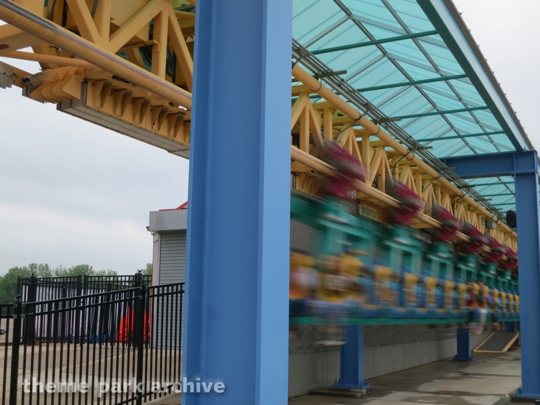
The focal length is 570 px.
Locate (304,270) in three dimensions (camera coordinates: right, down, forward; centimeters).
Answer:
(30, 59, 498)

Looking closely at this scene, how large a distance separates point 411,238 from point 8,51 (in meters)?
6.52

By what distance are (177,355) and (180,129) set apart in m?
5.75

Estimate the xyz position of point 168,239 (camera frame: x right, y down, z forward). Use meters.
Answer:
(-2.69, 0.98, 15.10)

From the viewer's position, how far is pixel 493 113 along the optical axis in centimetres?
1008

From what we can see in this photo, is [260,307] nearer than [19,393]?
Yes

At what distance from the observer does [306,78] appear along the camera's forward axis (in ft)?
24.3

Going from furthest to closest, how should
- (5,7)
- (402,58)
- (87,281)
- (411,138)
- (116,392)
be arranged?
(87,281), (411,138), (402,58), (116,392), (5,7)

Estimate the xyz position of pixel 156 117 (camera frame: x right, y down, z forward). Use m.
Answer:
(-1.24, -0.93, 6.27)

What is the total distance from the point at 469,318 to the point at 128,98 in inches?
362

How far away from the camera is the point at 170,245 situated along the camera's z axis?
15.0 metres

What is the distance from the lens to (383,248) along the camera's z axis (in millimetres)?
7707

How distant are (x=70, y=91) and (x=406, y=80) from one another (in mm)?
6374

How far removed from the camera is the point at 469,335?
2130 cm

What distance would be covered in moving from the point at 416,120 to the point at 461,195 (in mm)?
3642

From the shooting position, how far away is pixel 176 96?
490 cm

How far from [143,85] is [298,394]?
8429 millimetres

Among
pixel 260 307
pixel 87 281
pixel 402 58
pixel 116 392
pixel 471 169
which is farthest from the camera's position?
pixel 87 281

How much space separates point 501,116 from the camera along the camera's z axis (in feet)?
33.5

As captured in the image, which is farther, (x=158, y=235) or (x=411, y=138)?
(x=158, y=235)

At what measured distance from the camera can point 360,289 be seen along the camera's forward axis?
6.46m

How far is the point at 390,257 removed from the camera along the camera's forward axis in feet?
25.8
